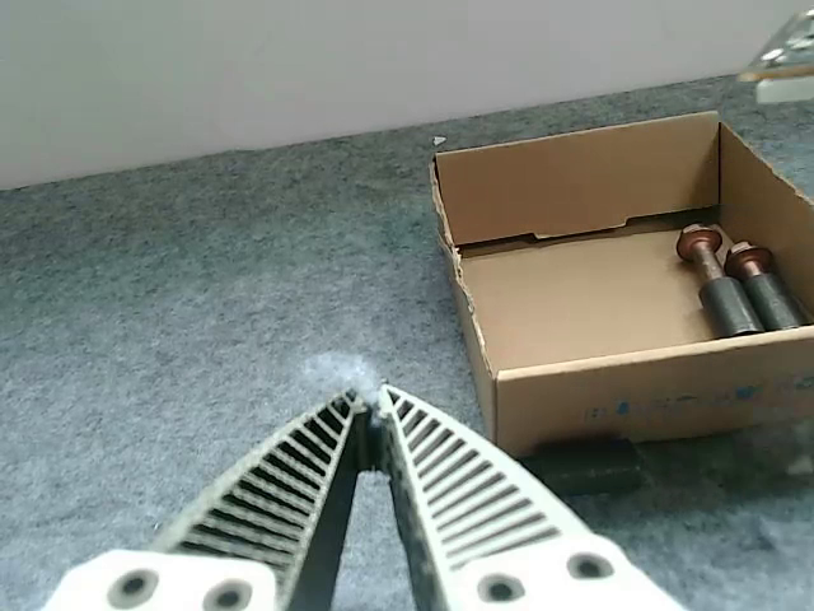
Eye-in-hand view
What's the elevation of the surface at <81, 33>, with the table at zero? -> 0.098 metres
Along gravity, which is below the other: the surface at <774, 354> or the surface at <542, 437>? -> the surface at <542, 437>
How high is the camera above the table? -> 0.203 metres
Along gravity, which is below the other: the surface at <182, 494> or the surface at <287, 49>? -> the surface at <182, 494>
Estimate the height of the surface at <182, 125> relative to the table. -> 0.025 metres
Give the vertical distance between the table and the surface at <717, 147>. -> 0.038 metres
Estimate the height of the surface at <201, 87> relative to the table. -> 0.050 metres
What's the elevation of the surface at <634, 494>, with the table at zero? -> 0.000 metres
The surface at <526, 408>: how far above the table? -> 0.036 metres
